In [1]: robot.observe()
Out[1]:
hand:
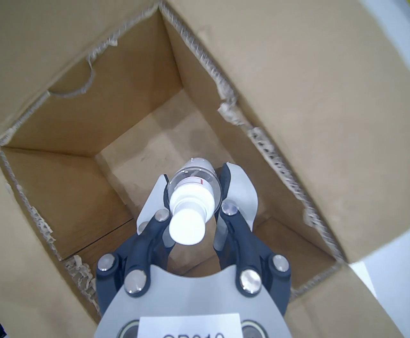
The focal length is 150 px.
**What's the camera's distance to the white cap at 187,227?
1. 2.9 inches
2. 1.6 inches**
1

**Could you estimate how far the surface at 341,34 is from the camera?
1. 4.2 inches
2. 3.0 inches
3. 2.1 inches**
1

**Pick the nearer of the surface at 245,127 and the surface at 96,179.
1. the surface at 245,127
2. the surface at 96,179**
1

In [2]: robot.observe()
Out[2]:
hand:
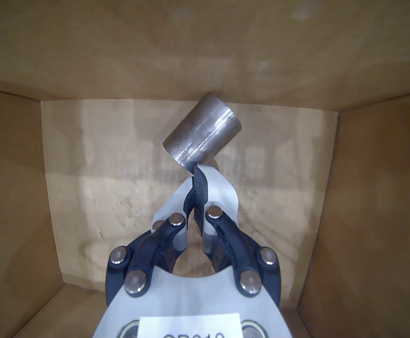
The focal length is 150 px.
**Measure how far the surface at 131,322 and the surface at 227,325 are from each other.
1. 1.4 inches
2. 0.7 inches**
1

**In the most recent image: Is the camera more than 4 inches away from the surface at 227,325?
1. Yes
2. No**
2

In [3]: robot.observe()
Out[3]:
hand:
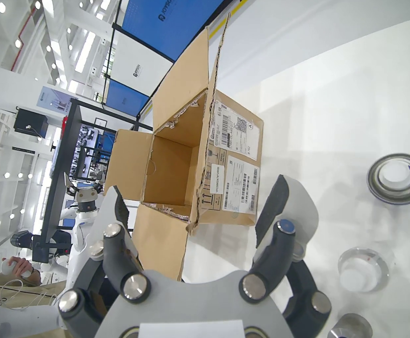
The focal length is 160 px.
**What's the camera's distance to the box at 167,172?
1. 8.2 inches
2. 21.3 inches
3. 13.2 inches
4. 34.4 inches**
2

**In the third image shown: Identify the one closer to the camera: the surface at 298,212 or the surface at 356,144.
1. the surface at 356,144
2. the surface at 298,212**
2

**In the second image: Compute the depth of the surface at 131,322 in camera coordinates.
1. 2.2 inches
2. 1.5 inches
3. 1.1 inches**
1

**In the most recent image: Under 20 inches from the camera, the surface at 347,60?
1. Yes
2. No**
1

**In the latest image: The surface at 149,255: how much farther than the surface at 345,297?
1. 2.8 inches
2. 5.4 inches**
2

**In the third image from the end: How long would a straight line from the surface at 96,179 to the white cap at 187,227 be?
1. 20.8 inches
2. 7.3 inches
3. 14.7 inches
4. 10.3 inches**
4

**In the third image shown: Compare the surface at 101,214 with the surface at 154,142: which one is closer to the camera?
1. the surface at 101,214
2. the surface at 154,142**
1

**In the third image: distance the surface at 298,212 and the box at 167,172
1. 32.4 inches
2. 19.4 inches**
2

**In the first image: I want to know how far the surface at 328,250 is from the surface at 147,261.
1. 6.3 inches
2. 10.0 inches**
1

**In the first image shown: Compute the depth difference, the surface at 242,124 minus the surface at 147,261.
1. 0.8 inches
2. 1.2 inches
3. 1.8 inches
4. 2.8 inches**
4

